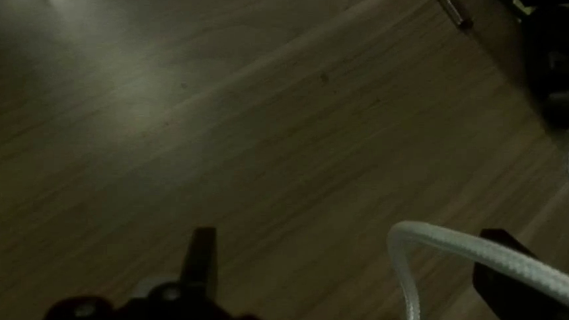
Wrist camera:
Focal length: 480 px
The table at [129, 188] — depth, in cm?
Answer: 22.5
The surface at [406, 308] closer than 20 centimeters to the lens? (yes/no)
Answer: No
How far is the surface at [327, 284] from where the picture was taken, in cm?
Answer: 23.6
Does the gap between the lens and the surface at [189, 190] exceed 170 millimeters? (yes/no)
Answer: Yes
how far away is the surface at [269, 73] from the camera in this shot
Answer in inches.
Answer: 11.0
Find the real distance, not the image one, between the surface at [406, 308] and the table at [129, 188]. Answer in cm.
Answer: 14.7
